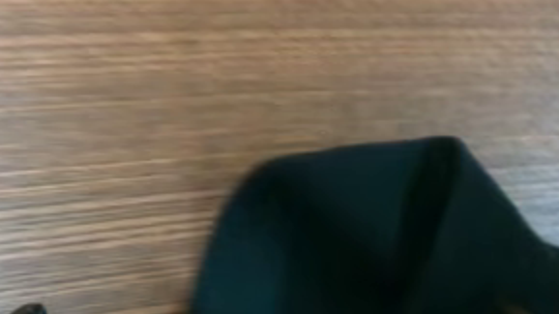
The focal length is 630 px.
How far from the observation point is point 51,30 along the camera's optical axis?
15.4 centimetres

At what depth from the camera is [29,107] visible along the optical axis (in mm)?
150

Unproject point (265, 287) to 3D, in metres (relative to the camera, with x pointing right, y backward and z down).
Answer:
(-0.003, -0.157, 0.032)

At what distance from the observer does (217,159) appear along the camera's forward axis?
15.9cm

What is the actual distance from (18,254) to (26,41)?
5.1 centimetres

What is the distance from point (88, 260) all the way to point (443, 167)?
0.312ft

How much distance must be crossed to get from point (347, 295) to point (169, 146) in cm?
5.8

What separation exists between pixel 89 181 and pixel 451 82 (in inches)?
4.04

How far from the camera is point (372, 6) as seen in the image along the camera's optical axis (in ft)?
0.580

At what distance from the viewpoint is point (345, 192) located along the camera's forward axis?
0.164 meters

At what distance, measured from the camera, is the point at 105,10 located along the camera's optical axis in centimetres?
15.8

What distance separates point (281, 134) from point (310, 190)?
16mm

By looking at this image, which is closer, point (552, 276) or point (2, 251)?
point (2, 251)

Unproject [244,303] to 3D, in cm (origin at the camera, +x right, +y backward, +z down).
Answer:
(-0.8, -15.5, 3.5)

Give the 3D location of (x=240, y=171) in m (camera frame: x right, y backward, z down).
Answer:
(-0.010, -0.160, 0.004)

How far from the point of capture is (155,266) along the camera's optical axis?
0.152 metres

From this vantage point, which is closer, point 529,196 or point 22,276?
point 22,276

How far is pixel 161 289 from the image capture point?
151 millimetres

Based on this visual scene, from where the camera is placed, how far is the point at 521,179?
0.180m
